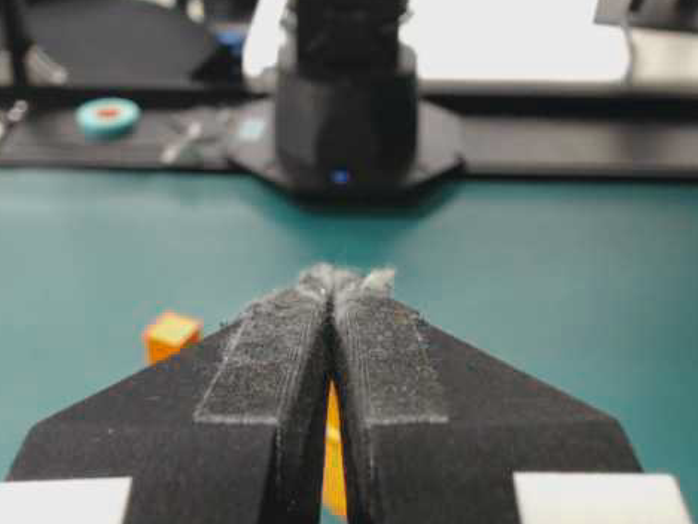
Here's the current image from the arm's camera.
The block at (171, 334) has a depth from the camera of 58 centimeters.
The depth of the surface at (167, 294) is 65 centimeters.
The surface at (157, 125) has a depth from the camera of 87 centimeters.
The surface at (581, 259) appears at a camera distance of 71 centimeters.
From the lens, the surface at (14, 432) is about 53 centimeters away.
